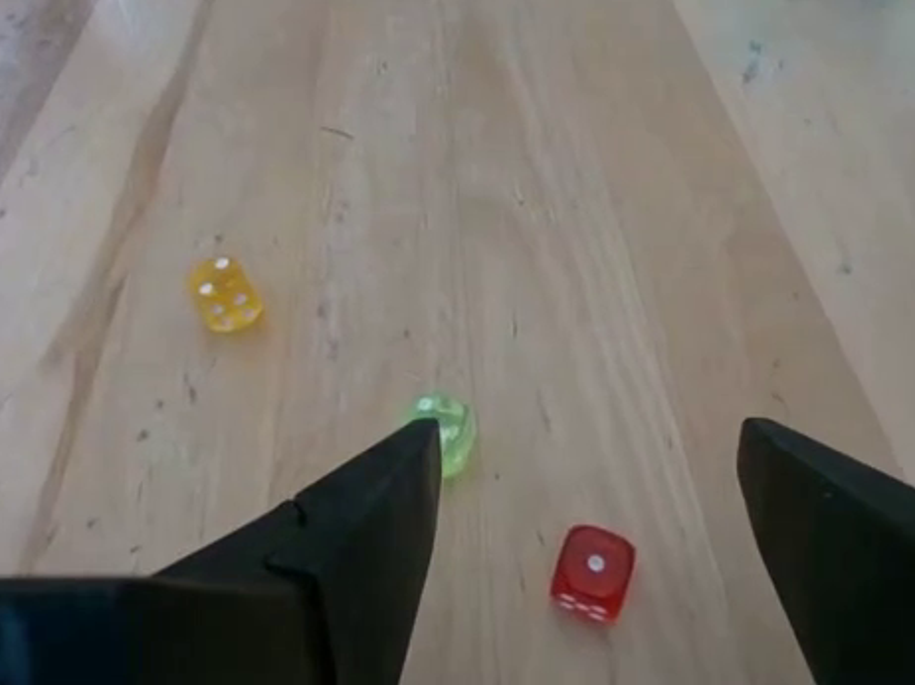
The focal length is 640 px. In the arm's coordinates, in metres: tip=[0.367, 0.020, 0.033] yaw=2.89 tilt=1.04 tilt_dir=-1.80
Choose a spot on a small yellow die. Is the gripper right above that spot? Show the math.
Small yellow die: pixel (224, 292)
Spot straight below the gripper: (580, 520)
Gap right in the image ≈ -0.084 m
Gap up in the image ≈ 0.051 m
Image right, in the arm's axes = (cos(yaw), sin(yaw)) = (cos(2.89), sin(2.89)) = (-0.969, 0.249)
Image up, in the arm's axes = (-sin(yaw), cos(yaw)) = (-0.249, -0.969)
Move = gap right × image right + gap up × image up = -0.084 × (-0.969, 0.249) + 0.051 × (-0.249, -0.969) = (0.069, -0.070) m
Goal = tip + move = (0.367, 0.020) + (0.069, -0.070) = (0.436, -0.050) m
Length of the move = √(0.069² + (-0.070)²) = 0.098 m
Lined up (within 0.02 m)? 0.098 ≥ 0.02, so no
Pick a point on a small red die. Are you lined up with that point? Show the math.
Small red die: pixel (595, 573)
Spot straight below the gripper: (580, 520)
Gap right in the image ≈ 0.002 m
Gap up in the image ≈ -0.014 m
Image right, in the arm's axes = (cos(yaw), sin(yaw)) = (cos(2.89), sin(2.89)) = (-0.969, 0.249)
Image up, in the arm's axes = (-sin(yaw), cos(yaw)) = (-0.249, -0.969)
Move = gap right × image right + gap up × image up = 0.002 × (-0.969, 0.249) + (-0.014) × (-0.249, -0.969) = (0.002, 0.014) m
Goal = tip + move = (0.367, 0.020) + (0.002, 0.014) = (0.369, 0.034) m
Length of the move = √(0.002² + 0.014²) = 0.014 m
Lined up (within 0.02 m)? 0.014 < 0.02, so yes
